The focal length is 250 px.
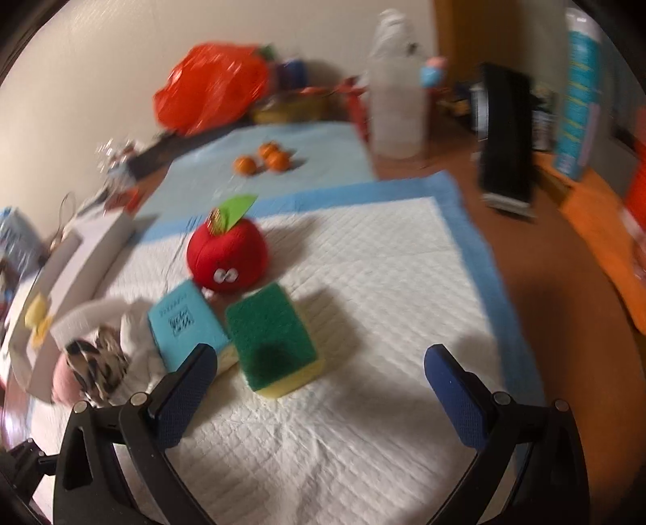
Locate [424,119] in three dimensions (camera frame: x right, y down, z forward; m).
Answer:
(0.130, -0.192, 0.250)

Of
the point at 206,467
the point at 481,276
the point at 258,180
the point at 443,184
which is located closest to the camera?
the point at 206,467

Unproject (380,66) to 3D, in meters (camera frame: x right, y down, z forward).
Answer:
(0.068, -0.235, 0.205)

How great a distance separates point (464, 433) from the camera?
6.4 cm

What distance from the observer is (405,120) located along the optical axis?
0.825 ft

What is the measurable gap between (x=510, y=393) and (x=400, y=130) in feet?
0.974

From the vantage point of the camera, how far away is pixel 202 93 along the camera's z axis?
37.1 centimetres

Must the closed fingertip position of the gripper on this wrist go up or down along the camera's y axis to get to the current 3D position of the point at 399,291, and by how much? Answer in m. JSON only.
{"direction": "up", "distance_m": 0.023}

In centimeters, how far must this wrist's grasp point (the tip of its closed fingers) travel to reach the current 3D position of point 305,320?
4.0

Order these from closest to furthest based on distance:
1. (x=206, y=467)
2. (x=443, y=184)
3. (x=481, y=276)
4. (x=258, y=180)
(x=206, y=467) < (x=481, y=276) < (x=443, y=184) < (x=258, y=180)

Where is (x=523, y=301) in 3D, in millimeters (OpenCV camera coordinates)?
(156, 23, 144)

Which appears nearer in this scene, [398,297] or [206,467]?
[206,467]

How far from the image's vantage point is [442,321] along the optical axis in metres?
0.149

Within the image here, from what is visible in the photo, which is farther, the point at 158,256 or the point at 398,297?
the point at 158,256

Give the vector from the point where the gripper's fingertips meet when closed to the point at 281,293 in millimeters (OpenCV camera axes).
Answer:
(-25, -24, 17)

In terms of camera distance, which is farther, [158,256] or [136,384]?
[158,256]

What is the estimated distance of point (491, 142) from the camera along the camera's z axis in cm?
19.2

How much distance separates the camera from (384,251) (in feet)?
0.642

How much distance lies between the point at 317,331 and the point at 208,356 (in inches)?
3.08

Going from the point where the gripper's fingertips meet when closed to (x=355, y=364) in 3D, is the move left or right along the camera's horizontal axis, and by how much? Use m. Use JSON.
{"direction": "right", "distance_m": 0.020}

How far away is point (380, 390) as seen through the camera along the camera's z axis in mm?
129

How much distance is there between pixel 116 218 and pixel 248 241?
26.0cm

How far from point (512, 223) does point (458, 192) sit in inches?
2.82

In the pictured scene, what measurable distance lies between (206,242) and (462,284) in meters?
0.193

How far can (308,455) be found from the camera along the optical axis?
10.9 centimetres

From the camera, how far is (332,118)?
423 millimetres

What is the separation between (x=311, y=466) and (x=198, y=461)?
0.239 ft
